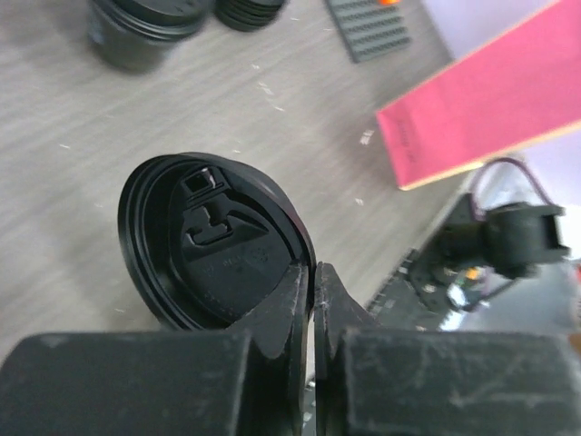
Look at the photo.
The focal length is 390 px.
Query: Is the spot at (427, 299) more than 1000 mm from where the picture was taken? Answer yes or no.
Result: No.
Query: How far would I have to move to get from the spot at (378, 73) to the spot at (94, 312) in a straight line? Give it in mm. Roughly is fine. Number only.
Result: 447
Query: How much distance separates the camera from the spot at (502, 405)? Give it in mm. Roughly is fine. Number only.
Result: 29
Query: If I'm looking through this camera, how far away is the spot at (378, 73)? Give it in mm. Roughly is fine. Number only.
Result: 536
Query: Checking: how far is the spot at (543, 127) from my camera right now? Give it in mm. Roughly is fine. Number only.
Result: 356
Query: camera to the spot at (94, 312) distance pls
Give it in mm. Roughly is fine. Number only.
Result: 310
